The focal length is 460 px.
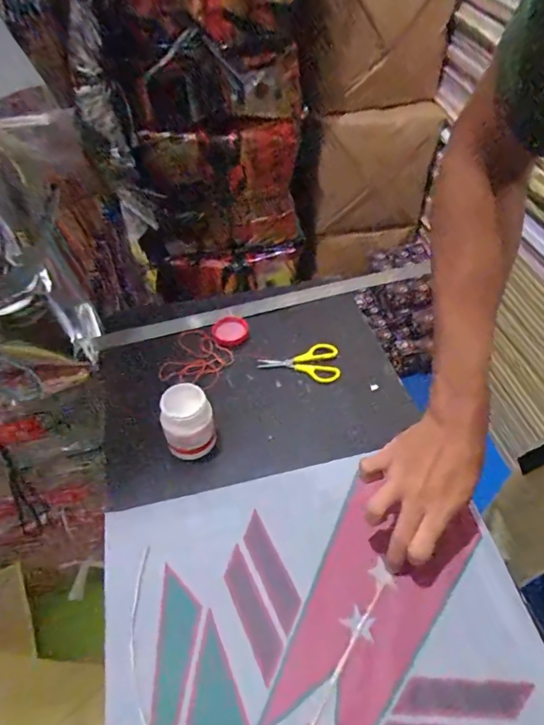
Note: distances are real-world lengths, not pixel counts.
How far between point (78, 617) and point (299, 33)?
132.0cm

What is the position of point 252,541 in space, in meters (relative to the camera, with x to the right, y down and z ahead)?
(-0.021, 0.190, 0.484)

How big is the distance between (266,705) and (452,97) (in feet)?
5.031

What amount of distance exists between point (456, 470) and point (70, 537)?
2.790 ft

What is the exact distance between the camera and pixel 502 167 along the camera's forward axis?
387 millimetres

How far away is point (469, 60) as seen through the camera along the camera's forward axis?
50.85 inches

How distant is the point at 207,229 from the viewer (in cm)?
128.4

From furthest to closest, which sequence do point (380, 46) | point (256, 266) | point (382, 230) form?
point (382, 230)
point (256, 266)
point (380, 46)

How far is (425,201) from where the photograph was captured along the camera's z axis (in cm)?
153.2

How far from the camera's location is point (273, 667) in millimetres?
418

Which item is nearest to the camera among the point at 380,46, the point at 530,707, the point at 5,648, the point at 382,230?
the point at 530,707

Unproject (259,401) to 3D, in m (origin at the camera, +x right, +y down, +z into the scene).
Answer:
(-0.017, 0.053, 0.613)

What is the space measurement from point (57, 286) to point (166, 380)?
0.212 metres

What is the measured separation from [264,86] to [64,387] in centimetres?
79.9

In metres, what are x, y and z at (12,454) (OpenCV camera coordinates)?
(-0.432, 0.153, 0.761)

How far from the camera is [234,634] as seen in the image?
0.438 metres

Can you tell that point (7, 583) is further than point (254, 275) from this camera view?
No

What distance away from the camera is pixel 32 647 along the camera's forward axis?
935 millimetres

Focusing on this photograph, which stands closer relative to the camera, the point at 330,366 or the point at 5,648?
the point at 330,366

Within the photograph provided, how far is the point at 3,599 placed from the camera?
3.002 ft

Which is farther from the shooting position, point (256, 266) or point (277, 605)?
point (256, 266)

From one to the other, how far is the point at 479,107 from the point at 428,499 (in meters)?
0.343

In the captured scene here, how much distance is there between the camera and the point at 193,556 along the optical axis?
1.563ft
